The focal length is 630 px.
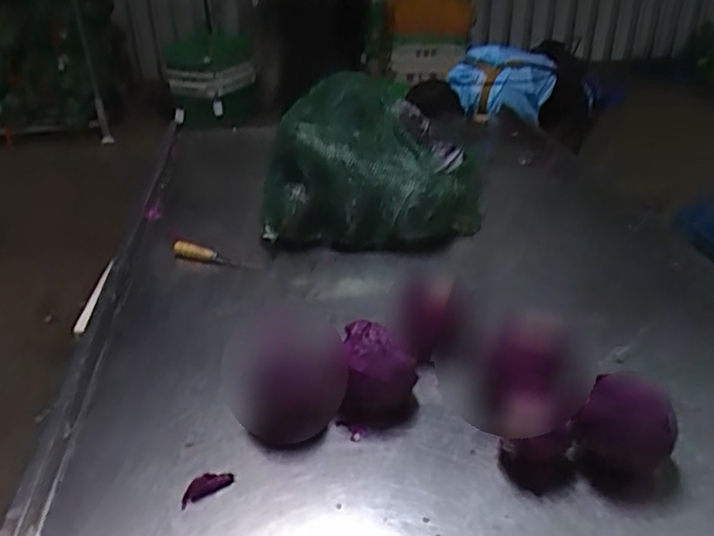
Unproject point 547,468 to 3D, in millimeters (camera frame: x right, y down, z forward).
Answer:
(231, 243, 761)

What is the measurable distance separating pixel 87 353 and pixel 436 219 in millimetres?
675

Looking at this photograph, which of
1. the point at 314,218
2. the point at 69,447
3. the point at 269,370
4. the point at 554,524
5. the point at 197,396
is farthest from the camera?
the point at 314,218

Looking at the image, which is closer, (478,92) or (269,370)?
(269,370)

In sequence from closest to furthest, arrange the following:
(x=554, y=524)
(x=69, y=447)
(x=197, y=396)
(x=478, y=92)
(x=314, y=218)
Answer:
(x=554, y=524) → (x=69, y=447) → (x=197, y=396) → (x=314, y=218) → (x=478, y=92)

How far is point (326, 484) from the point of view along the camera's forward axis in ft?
2.52

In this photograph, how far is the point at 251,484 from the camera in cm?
76.2

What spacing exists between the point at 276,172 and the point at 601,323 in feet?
2.35

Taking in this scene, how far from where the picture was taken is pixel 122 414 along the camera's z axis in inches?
33.34

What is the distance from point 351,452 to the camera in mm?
813

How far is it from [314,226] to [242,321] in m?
0.27

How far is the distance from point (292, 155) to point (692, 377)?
2.633 ft

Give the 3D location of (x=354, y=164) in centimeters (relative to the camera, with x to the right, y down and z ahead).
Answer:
(-0.4, -19.9, 120.3)

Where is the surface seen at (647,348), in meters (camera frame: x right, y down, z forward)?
(0.447, 0.124, 0.966)

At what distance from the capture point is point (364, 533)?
71.1 centimetres

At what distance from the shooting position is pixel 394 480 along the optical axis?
76.7cm

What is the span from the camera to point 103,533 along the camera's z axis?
69.6cm

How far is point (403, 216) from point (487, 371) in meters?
0.38

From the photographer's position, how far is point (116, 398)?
0.89 meters

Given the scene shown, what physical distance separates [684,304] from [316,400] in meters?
0.68

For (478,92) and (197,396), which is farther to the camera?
(478,92)

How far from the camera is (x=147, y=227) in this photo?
1321 mm

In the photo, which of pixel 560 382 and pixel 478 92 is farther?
pixel 478 92
